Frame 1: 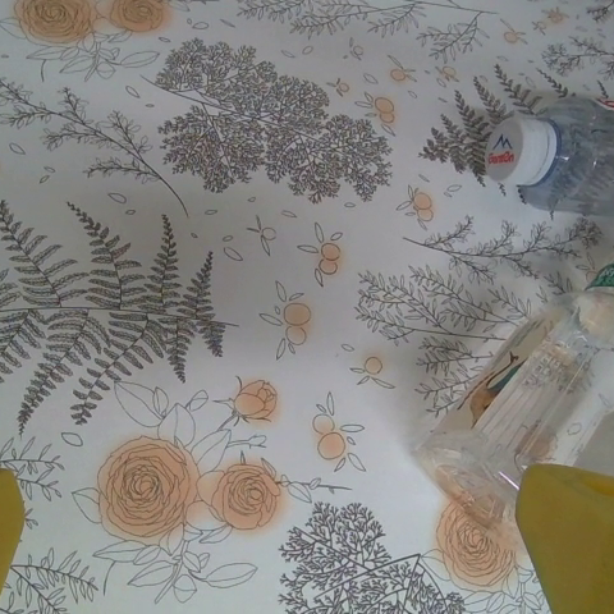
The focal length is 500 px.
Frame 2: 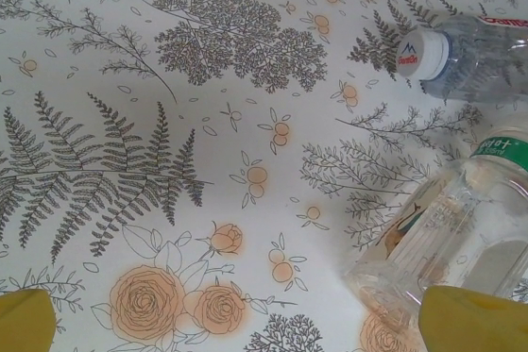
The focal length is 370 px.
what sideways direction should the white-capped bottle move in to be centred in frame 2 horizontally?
left
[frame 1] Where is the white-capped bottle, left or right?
right
